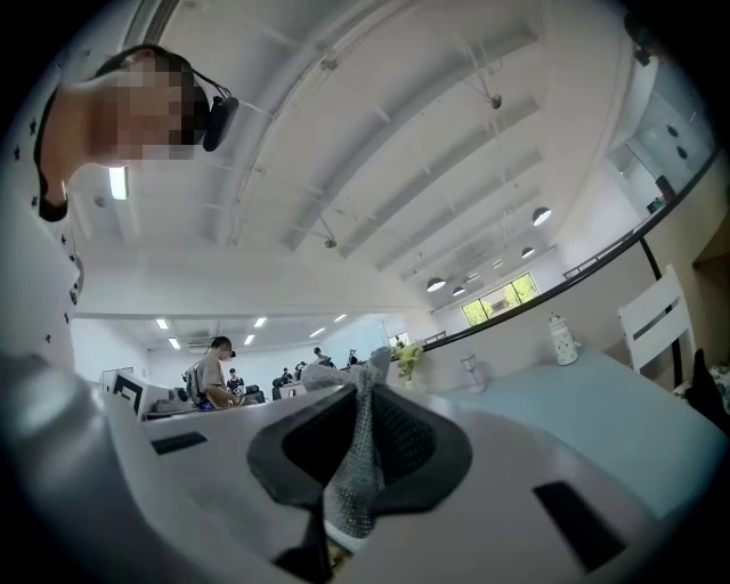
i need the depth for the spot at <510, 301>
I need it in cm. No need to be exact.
about 471cm
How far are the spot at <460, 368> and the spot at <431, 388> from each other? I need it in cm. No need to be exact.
about 20cm
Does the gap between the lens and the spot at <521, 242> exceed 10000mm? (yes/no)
no
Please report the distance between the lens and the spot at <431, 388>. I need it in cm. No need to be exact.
about 83cm
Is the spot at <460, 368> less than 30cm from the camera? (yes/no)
no
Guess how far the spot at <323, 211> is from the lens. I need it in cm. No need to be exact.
about 269cm
